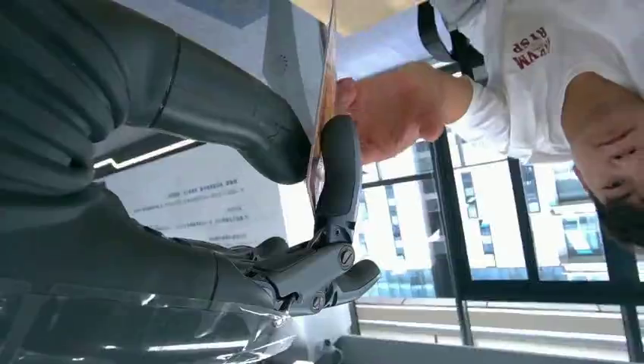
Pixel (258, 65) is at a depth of 2.60m.
